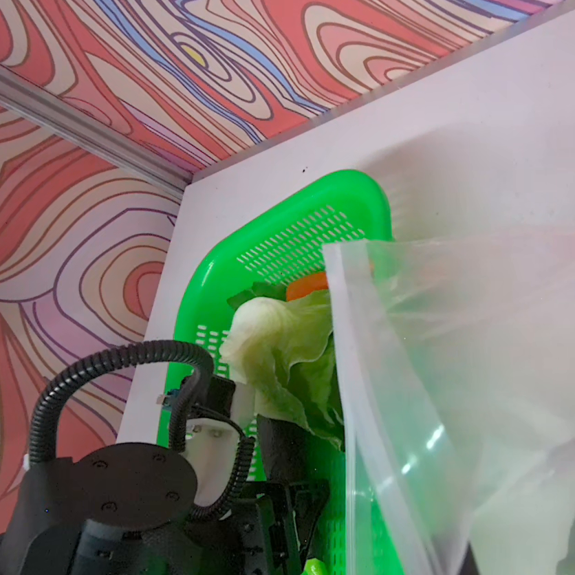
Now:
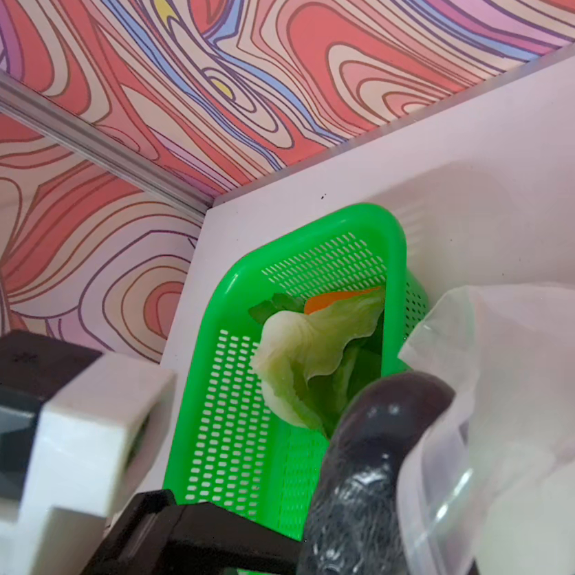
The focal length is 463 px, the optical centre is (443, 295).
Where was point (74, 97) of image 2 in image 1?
[36, 66]
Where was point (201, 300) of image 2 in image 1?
[182, 281]
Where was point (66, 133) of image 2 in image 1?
[30, 105]
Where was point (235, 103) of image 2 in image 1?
[208, 71]
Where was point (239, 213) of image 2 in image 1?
[218, 189]
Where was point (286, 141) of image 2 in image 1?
[264, 111]
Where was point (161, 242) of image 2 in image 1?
[139, 220]
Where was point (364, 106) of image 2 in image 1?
[345, 72]
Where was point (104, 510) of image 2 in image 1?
moved
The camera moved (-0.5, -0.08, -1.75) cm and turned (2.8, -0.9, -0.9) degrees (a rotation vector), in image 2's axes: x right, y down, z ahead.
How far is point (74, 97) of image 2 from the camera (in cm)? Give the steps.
Match in image 1: (36, 66)
Lens distortion: small, but non-square pixels can throw off triangulation
Depth by eye ~ 67.3 cm
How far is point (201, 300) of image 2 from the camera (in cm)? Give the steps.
Match in image 1: (182, 281)
Lens distortion: small
Corrected for the turn = (182, 281) rotated by (-2.8, 0.9, 0.9) degrees = (192, 300)
Disparity in x = 192 - 201 = -9 px, too small to triangulate
Depth by eye ~ 72.8 cm
